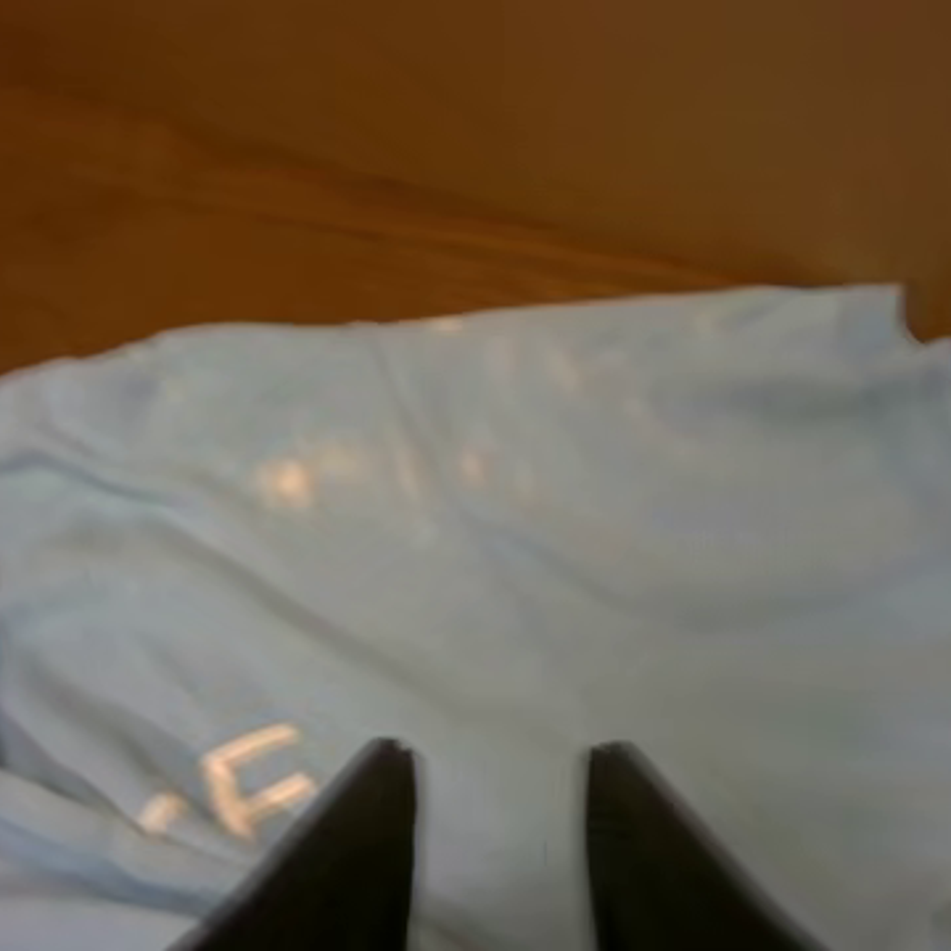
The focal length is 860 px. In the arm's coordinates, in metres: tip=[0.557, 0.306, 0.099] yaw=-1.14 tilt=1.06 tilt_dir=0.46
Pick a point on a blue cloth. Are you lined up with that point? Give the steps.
Blue cloth: pixel (513, 537)
Spot straight below the gripper: (514, 926)
Offset right in the image: about 0.000 m
Offset up in the image: about 0.094 m
Image right, in the arm's axes = (cos(yaw), sin(yaw)) = (cos(-1.14), sin(-1.14)) = (0.418, -0.909)
Image up, in the arm's axes = (-sin(yaw), cos(yaw)) = (0.909, 0.418)
Move = offset right * image right + offset up * image up = 0.000 * (0.418, -0.909) + 0.094 * (0.909, 0.418) = (0.085, 0.039) m
Goal = tip + move = (0.557, 0.306) + (0.085, 0.039) = (0.642, 0.345) m
Distance to move = sqrt(0.085^2 + 0.039^2) = 0.094 m
Lined up (within 0.02 m)? 0.094 >= 0.02, so no
